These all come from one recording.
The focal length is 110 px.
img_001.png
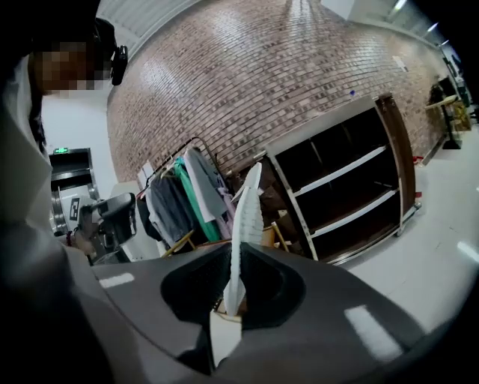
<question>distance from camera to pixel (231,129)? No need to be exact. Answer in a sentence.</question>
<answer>The depth is 105 cm.</answer>
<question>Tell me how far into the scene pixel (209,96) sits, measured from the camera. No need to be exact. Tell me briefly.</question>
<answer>103 cm.</answer>
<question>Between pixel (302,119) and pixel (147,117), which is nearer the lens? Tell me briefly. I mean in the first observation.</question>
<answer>Looks like pixel (302,119).</answer>
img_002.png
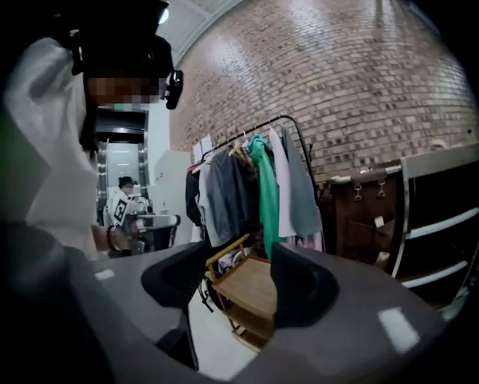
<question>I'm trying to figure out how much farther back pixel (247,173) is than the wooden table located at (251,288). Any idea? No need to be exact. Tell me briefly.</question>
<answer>Roughly 59 cm farther from the camera.</answer>
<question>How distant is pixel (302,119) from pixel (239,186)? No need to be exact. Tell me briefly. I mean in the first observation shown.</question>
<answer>86 cm</answer>
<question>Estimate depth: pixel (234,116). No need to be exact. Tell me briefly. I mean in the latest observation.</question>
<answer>Looks like 118 cm.</answer>
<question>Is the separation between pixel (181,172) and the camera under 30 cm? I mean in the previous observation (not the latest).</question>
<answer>No</answer>
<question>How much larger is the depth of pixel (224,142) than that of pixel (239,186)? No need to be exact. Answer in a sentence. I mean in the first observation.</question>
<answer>It's 38 cm deeper.</answer>
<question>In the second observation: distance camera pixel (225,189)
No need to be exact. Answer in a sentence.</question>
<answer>Pixel (225,189) sits about 81 cm away.</answer>
